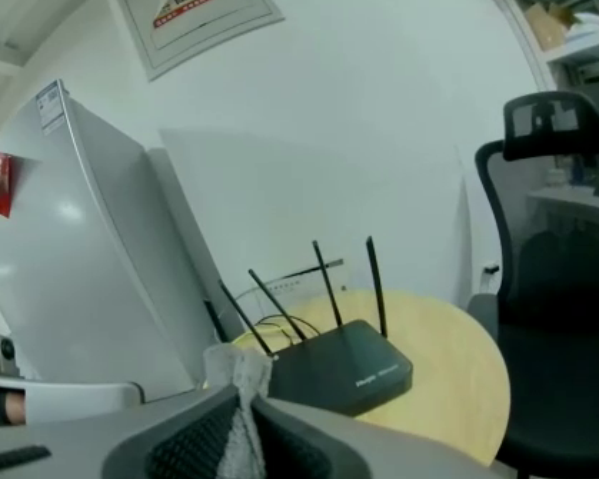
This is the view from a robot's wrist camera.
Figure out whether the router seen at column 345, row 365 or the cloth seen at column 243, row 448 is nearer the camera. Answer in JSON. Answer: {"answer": "cloth"}
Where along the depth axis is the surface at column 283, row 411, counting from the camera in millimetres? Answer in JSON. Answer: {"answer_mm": 79}
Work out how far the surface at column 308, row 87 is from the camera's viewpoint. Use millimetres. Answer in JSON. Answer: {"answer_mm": 634}
